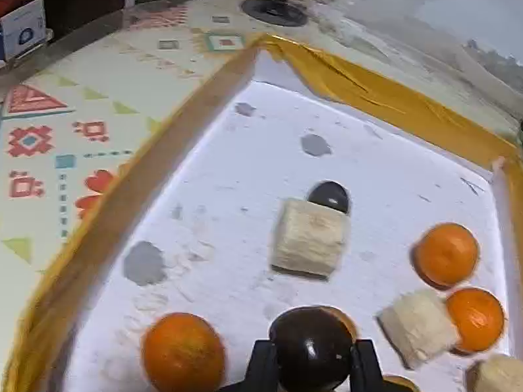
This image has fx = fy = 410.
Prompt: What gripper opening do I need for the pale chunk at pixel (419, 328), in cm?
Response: I'd estimate 3.0 cm.

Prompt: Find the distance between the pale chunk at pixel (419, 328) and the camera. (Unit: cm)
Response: Around 17.9 cm.

